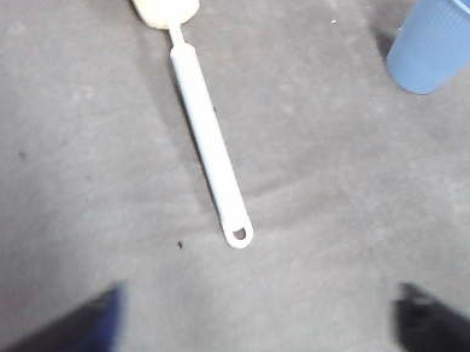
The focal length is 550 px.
Q1. What is the forward (approach-axis) distance from the jaw tips to the handle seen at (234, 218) (inches)? No need to be exact. Leave out the unit.
A1. 9

Q2. which way in the cam pic up or down so the jaws face the ribbed light blue cup
A2. up

Q3. Going 10 in along the direction the fingers point: short of the ribbed light blue cup still? True or false?
A3. True.

Q4. Check: the ribbed light blue cup lies to the left of the end effector? True or false?
A4. False.

